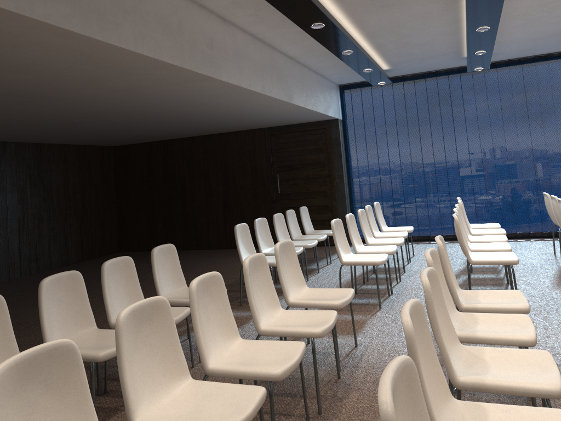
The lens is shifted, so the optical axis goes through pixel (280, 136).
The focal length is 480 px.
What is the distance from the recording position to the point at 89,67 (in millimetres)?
4025

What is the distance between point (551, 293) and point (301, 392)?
3.19 metres

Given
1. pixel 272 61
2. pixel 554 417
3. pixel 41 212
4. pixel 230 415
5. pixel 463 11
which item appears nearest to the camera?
pixel 554 417

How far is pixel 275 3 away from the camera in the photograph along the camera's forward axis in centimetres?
417

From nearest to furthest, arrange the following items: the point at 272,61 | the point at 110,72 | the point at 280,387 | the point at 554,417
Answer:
the point at 554,417 < the point at 280,387 < the point at 110,72 < the point at 272,61

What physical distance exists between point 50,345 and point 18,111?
476 cm

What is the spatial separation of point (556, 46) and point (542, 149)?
1.76 m

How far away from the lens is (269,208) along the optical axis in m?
9.80

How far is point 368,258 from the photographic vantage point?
5267mm

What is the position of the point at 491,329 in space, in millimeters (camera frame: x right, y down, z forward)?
(1209, 1107, 2756)

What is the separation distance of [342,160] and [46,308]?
22.5 ft

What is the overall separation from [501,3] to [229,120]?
16.0 ft

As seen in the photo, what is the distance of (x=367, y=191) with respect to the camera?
934 centimetres

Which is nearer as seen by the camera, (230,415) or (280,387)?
(230,415)

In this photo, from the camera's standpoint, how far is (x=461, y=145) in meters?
8.74

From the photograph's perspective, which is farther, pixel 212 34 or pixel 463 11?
pixel 463 11

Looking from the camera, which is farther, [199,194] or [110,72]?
[199,194]

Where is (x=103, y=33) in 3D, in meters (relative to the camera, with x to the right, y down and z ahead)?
(-1.24, -0.72, 3.36)

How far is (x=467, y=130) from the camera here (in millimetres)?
8709

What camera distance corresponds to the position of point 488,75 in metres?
8.63

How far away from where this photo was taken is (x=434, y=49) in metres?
7.31

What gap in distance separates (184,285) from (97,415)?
1.44m

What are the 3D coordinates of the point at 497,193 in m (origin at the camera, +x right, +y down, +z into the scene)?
(3.85, 1.01, 8.51)
